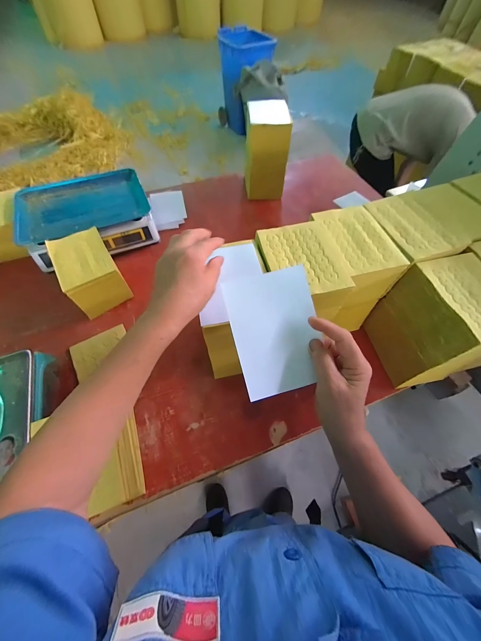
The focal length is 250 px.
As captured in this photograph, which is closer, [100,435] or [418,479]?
[100,435]

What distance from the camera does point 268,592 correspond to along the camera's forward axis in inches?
7.70

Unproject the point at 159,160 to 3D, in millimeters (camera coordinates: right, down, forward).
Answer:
(-787, -1557, 2402)

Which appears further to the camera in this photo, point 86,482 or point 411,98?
point 411,98

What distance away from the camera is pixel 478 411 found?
1279 mm

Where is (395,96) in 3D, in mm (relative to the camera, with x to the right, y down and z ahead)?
(698, -1011, 1117)

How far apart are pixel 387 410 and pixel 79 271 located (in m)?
1.541

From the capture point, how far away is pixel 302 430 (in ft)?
1.577

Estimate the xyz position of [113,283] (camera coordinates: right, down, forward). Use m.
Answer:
(-0.290, -0.083, 0.563)

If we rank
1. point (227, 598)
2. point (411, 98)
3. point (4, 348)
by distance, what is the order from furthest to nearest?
point (411, 98), point (4, 348), point (227, 598)

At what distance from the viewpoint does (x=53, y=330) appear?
23.44 inches

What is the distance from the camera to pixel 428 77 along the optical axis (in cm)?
142.2

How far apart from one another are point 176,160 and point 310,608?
2.918 meters

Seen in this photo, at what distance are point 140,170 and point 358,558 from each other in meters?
2.812

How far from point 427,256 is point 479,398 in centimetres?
136.3

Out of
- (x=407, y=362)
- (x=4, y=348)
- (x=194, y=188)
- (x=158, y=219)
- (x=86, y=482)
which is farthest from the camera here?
(x=194, y=188)

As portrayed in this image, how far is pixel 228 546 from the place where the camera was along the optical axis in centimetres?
25.0

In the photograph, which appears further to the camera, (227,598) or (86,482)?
(86,482)

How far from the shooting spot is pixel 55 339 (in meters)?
0.584

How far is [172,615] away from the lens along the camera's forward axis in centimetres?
17.9

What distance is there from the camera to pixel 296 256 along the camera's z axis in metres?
0.419

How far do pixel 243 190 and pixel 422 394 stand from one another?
1.431 m

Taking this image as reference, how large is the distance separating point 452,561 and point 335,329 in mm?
276
